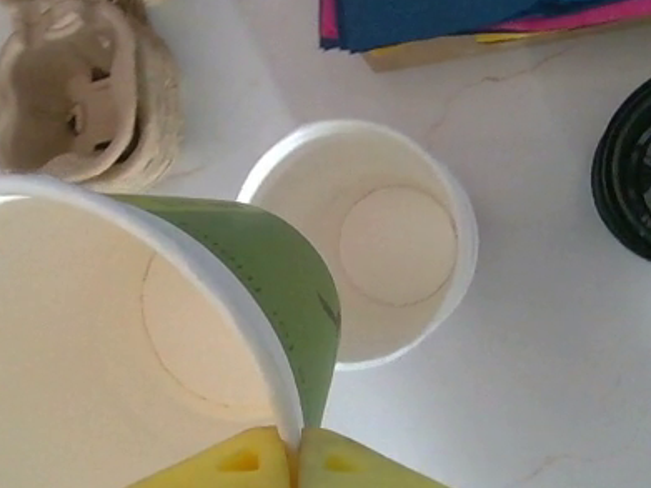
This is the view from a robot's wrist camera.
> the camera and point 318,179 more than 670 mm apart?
no
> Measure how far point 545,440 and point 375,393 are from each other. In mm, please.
~95 mm
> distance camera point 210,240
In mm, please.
~93 mm
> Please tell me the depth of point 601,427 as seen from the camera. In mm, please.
~354 mm
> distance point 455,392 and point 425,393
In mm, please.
~17 mm
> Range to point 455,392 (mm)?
~376 mm
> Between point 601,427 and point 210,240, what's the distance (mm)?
~321 mm
